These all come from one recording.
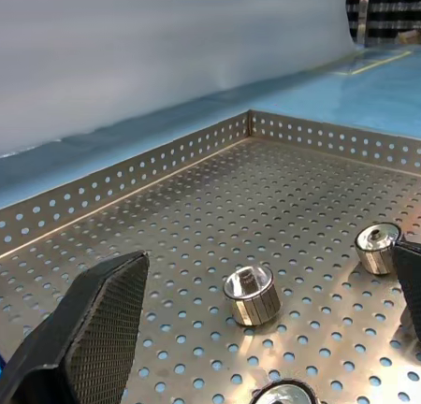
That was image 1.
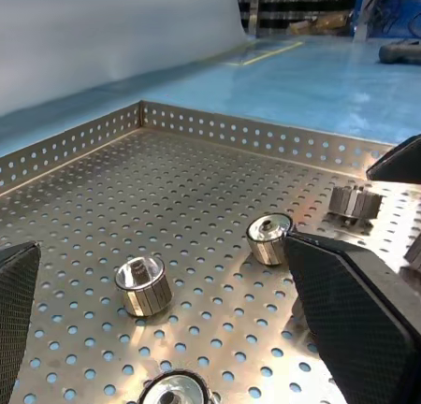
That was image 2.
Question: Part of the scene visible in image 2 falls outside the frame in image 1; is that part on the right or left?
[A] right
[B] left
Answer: A

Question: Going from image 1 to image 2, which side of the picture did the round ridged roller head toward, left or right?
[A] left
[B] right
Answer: A

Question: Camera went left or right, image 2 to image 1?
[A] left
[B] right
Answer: A

